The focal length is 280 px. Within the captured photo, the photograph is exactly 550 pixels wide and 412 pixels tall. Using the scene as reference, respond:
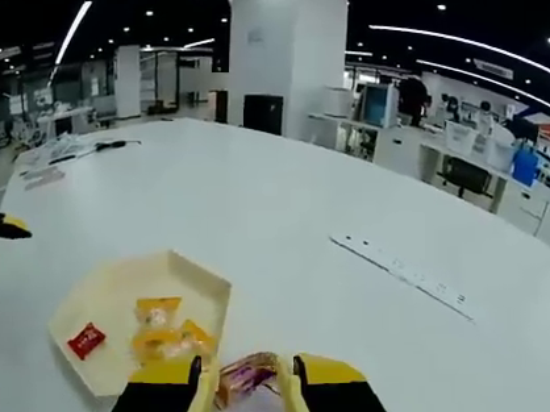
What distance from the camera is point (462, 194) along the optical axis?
263.4 cm

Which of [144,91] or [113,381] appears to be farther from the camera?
[144,91]

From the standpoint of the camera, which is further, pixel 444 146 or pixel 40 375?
pixel 444 146

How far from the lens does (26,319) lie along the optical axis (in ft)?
0.76

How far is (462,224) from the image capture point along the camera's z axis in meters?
0.62

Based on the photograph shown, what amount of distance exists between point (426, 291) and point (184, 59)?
7.13 m

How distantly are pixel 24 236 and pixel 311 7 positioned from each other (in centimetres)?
330.2

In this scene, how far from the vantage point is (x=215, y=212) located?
0.55 metres

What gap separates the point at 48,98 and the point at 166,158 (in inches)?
255.01

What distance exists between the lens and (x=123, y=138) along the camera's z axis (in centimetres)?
120.6

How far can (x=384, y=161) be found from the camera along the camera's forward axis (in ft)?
7.49

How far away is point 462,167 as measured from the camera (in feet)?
8.50

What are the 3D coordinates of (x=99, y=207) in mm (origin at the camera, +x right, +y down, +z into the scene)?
(-390, -6, 534)

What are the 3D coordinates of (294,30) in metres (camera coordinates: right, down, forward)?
(0.238, -1.846, 2.507)

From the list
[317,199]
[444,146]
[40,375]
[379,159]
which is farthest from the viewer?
[379,159]

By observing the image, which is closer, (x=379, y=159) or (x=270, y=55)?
(x=379, y=159)

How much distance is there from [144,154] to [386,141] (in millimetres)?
1961

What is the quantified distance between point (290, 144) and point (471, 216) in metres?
0.79

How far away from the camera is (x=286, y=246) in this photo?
1.494 feet

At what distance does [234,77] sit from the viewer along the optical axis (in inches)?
127.03

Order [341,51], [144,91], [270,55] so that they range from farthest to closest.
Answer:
[144,91], [341,51], [270,55]

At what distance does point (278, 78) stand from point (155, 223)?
2.74 meters

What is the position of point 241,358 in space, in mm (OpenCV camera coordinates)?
(-32, 156, 253)
